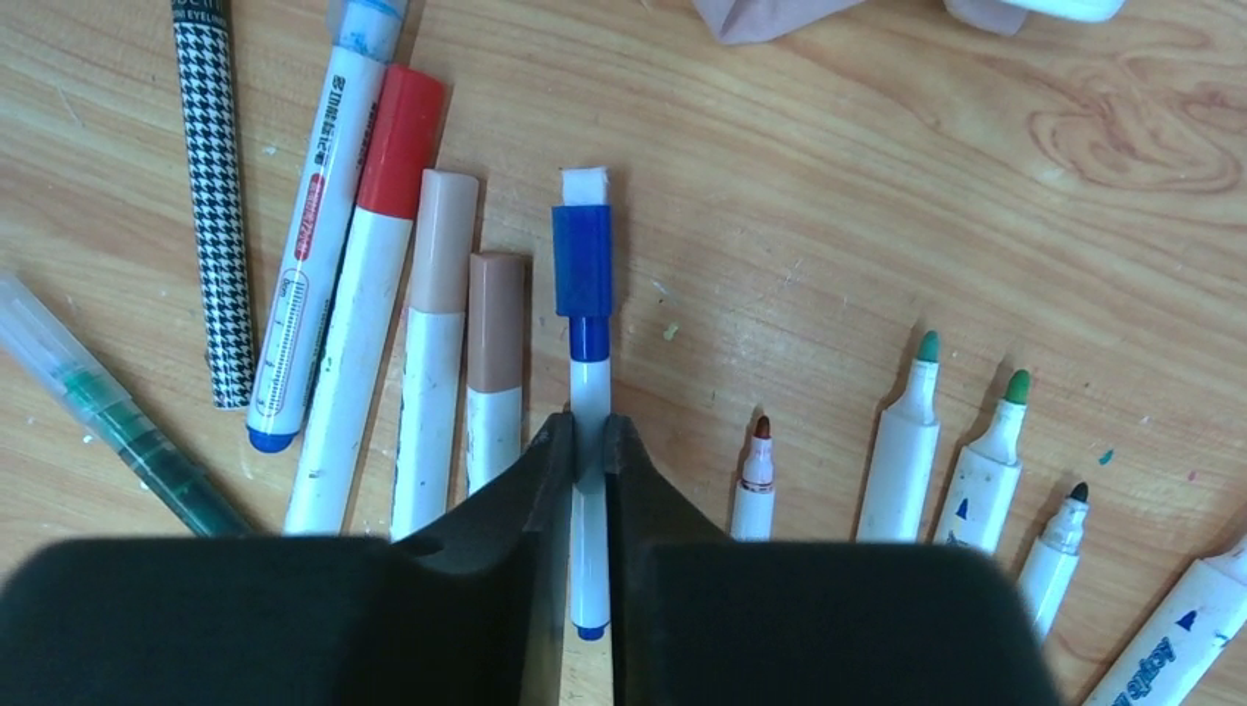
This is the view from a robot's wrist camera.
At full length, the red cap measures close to 3 centimeters.
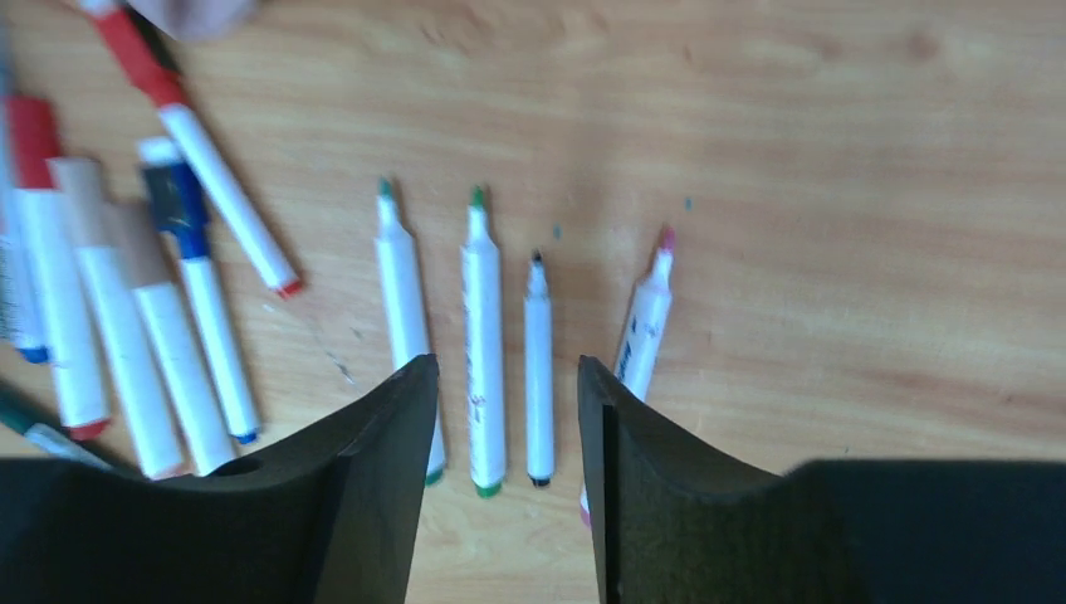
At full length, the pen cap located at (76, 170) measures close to 3 centimeters.
